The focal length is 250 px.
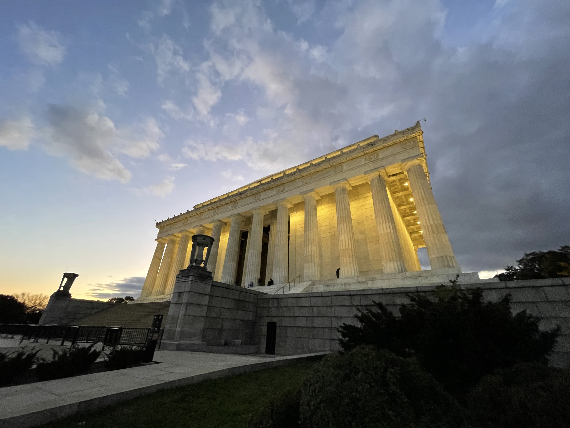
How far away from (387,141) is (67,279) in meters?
35.4

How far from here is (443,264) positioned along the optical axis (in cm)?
1864

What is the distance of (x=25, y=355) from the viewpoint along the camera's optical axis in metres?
8.68

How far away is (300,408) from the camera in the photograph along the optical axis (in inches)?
124

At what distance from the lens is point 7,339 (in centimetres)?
1478

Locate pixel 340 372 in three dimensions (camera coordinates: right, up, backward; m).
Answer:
(0.70, -1.98, -3.08)

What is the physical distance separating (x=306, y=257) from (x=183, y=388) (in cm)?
2009

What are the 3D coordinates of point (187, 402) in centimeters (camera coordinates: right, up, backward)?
(-197, -380, -498)

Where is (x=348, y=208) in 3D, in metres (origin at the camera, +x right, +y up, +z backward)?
(6.56, 0.55, -25.56)

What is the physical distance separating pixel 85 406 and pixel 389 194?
3095 cm

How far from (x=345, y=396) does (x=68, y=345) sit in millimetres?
14859

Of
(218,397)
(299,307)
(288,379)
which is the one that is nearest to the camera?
(218,397)

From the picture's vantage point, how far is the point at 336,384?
2994 millimetres

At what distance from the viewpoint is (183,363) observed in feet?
27.9

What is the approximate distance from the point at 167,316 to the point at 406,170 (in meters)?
24.1

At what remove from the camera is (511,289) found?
10.7 m

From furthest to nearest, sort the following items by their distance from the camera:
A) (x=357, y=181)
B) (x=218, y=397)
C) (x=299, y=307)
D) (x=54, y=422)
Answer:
(x=357, y=181) > (x=299, y=307) > (x=218, y=397) > (x=54, y=422)

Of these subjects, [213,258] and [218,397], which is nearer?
[218,397]

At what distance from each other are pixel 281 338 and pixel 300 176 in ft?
63.6

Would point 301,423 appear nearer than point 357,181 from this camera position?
Yes

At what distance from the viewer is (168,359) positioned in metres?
9.39

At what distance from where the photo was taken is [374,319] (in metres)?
10.1

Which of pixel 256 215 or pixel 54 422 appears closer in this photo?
pixel 54 422
